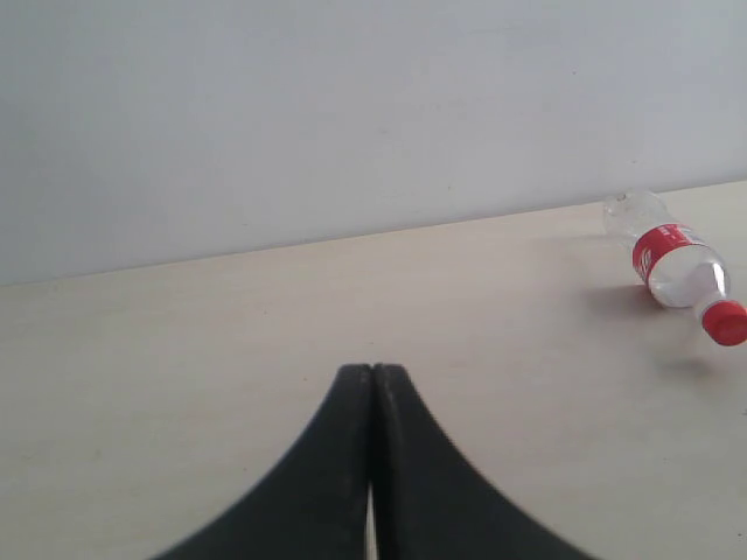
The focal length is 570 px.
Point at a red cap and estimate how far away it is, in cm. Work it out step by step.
Location: (725, 320)
Opposite edges: (724, 301), (724, 344)
Size in the image = 344 - 301 = 43 px
Actual size ~ 3.0 cm
Depth = focal length * actual size / size in the image = 570 * 3.0 / 43 = 39.8 cm
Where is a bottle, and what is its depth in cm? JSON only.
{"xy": [685, 274], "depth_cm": 47.6}
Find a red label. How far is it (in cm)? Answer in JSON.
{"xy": [668, 238], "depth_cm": 50.3}
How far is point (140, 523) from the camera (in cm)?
35.2
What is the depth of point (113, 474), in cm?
38.9
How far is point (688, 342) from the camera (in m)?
0.47
